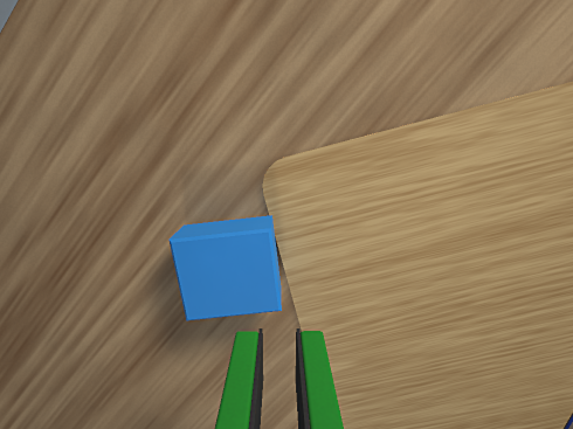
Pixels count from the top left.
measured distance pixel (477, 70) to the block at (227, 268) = 5.9 inches
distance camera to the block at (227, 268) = 5.4 inches
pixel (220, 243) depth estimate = 5.3 inches
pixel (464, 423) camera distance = 7.7 inches
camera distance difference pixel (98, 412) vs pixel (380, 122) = 1.6 inches
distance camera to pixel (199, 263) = 5.4 inches
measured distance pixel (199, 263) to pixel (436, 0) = 6.3 inches
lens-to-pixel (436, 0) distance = 5.3 inches
